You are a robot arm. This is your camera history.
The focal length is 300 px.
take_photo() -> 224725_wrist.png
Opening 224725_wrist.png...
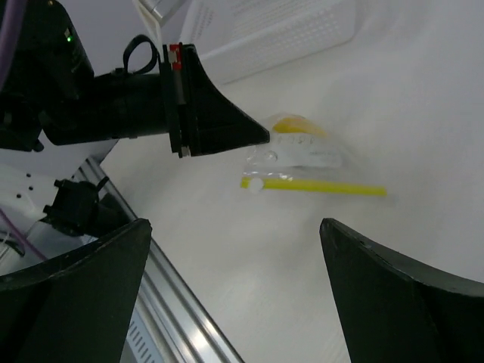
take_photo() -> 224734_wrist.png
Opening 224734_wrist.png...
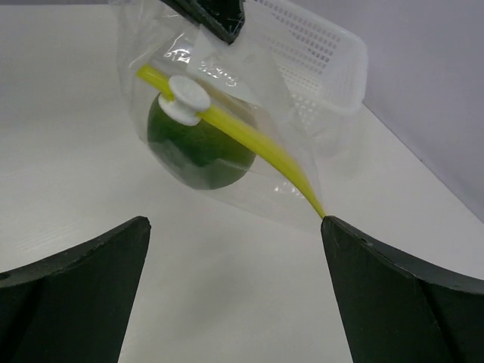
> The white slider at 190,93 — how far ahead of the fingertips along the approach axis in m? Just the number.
0.013
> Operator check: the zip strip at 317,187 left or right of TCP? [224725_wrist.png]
right
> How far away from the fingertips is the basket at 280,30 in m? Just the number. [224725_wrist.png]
0.402
